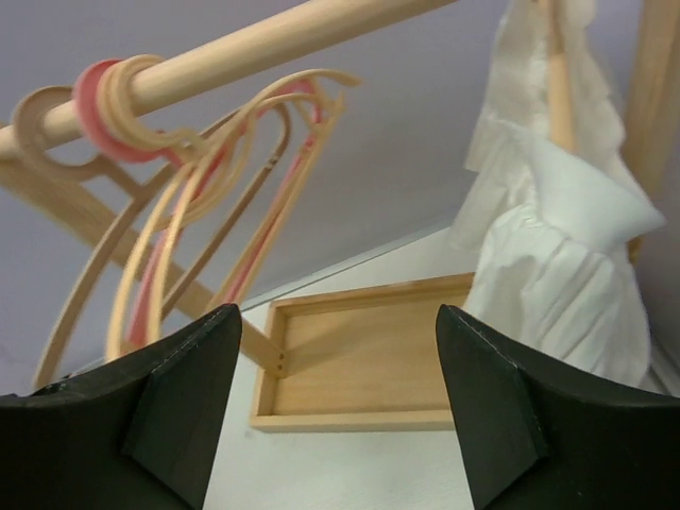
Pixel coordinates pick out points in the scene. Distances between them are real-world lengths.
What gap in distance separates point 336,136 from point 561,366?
620 millimetres

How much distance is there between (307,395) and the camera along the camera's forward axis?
2.404 feet

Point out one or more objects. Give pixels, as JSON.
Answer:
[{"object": "pink plastic hanger", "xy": [88, 106]}]

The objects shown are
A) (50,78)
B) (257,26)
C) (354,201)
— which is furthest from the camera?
(354,201)

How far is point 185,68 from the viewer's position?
0.904 ft

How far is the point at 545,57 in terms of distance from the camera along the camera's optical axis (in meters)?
0.270

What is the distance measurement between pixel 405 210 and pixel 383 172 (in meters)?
0.118

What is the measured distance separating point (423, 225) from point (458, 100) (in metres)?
0.278

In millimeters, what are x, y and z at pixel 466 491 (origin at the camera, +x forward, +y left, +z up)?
(569, -177, -327)

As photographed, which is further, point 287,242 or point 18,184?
point 287,242

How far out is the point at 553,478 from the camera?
0.068 m

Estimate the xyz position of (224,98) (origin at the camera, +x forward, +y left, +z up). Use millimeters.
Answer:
(573, 156, 213)

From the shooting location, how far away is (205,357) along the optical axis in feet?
0.372

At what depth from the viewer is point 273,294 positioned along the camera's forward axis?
914 millimetres

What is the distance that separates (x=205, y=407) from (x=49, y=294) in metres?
0.880

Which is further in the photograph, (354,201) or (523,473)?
(354,201)

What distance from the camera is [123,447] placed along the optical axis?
72mm

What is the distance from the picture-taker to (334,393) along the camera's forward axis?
2.353 feet
